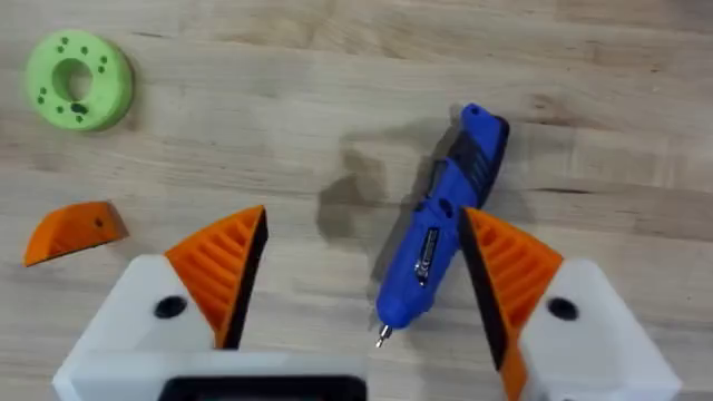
Estimate the camera's range to the spot at pixel (370, 283). [cm]
Roughly 39.0 cm from the viewpoint.
Camera distance of the spot at pixel (432, 209) (cm)?
Looks like 34.4 cm.
please estimate depth for the spot at pixel (661, 248)
[cm]
About 37.9 cm.
How far is it from the spot at pixel (404, 269) over to the spot at pixel (370, 283) (cm)?
Best guess: 5.6 cm.
In three-dimensional space, how far apart are the spot at pixel (432, 209) and the spot at pixel (419, 313) (cm)?
The distance is about 9.2 cm.
How far is the spot at pixel (675, 231) to the spot at pixel (661, 248) (cm)?
They're about 2.1 cm apart.
How much distance separates the camera from the spot at pixel (675, 231) (cm)?
Its depth is about 37.7 cm.
Find the depth of the spot at pixel (404, 269). [cm]
34.6 cm from the camera.
